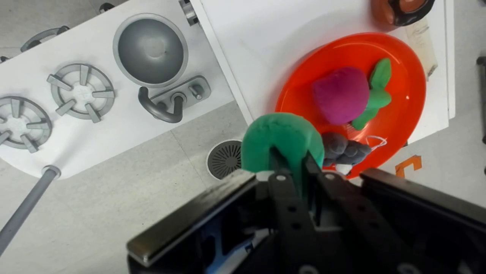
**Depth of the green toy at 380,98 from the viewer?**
About 12.4 inches.

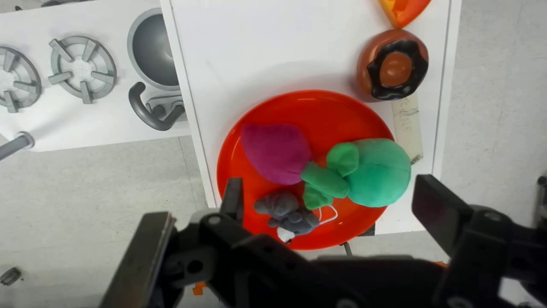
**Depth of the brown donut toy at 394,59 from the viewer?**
About 10.5 inches.

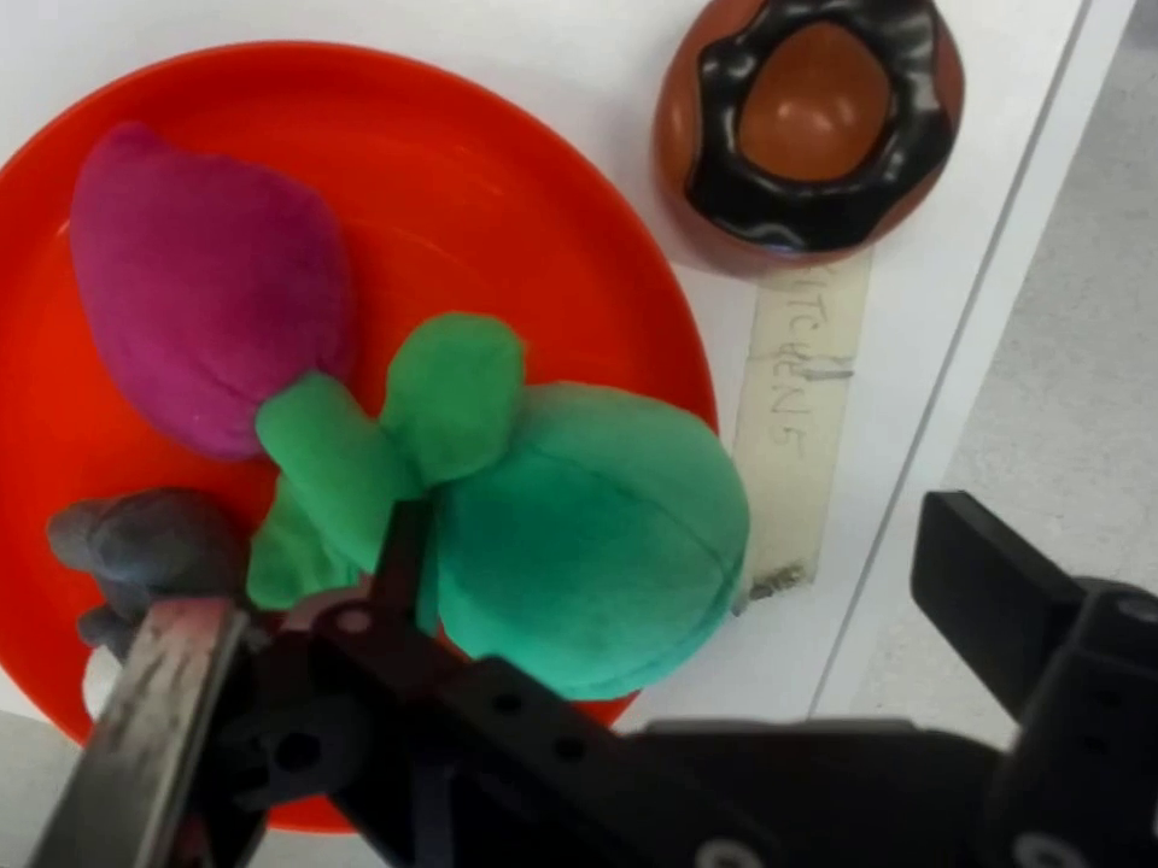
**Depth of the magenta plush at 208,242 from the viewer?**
About 6.7 inches.

